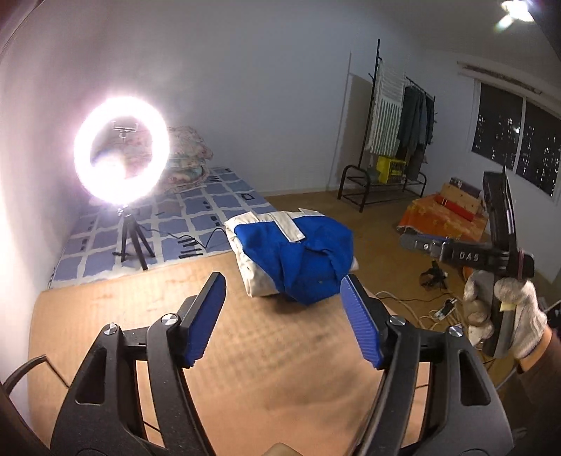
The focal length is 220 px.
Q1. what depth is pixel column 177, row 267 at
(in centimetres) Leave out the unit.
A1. 60.2

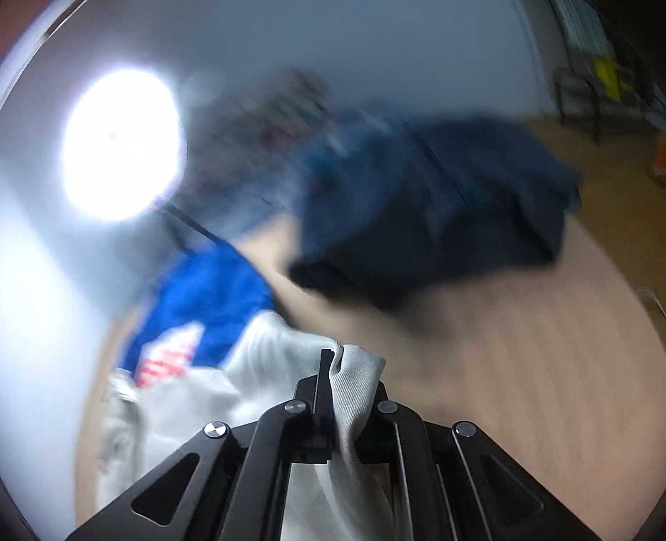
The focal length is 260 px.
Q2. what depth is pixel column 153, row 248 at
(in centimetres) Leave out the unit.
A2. 69.0

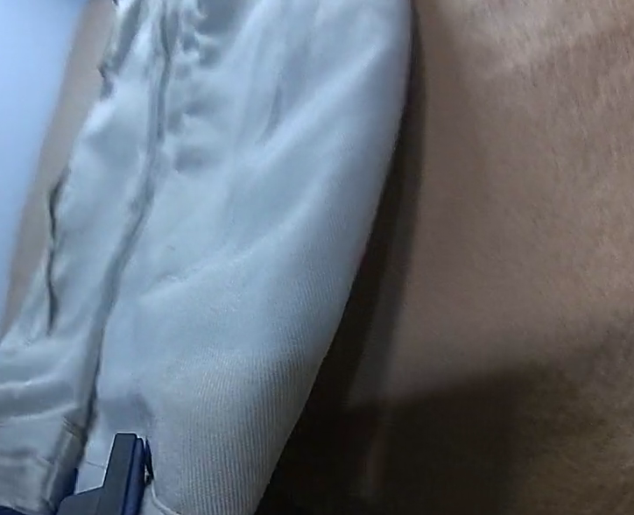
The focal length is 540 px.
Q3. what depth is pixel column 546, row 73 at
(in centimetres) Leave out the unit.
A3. 13.3

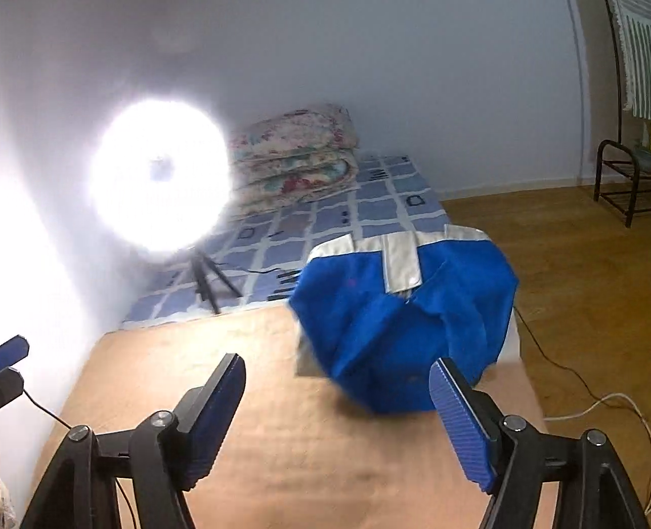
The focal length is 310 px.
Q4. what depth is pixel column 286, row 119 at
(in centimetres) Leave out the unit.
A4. 105.1

